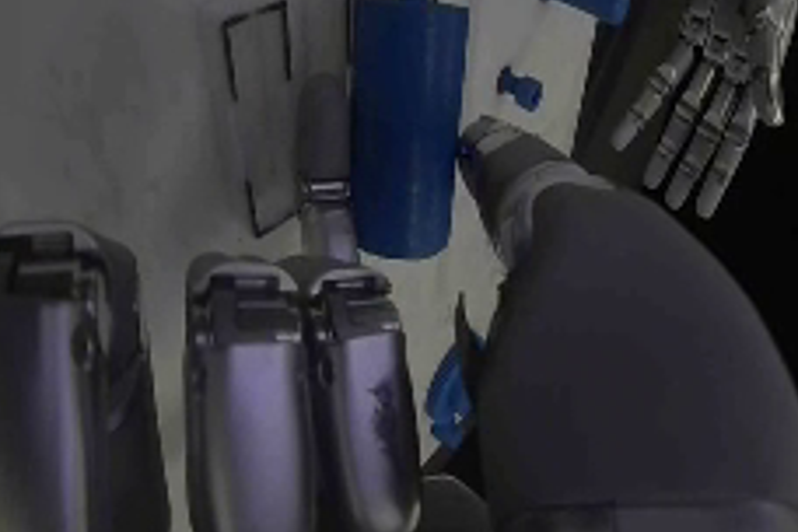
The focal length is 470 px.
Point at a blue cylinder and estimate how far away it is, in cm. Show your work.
Pixel: (407, 50)
Opposite edges: (355, 122), (460, 122)
Size in the image = 460 − 355 = 105 px
True size ≈ 3.0 cm
Distance from the camera = focal length × true size ÷ size in the image = 470 × 3.0 ÷ 105 = 13.4 cm
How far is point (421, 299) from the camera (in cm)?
25.7
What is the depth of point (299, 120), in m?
0.132
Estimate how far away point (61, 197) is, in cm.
9.6
